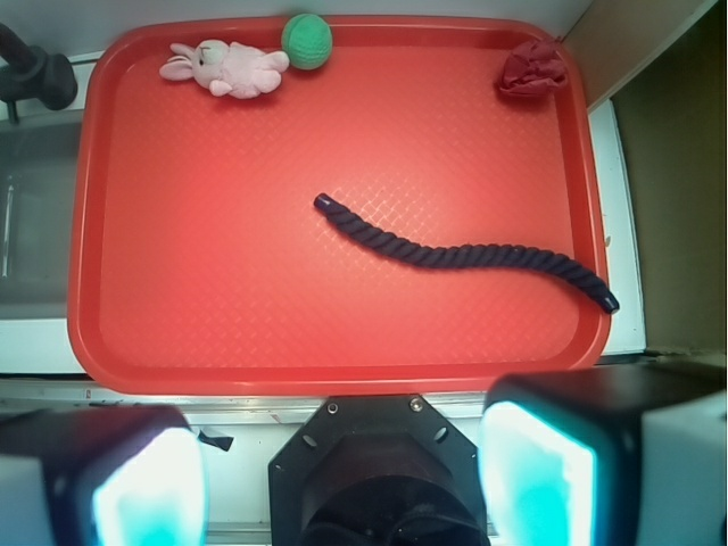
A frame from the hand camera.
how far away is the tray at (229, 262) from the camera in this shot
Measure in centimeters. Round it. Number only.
29
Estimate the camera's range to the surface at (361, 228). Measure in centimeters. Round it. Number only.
29
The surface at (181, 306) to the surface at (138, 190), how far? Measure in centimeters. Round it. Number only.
10
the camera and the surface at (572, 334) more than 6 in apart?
Yes.
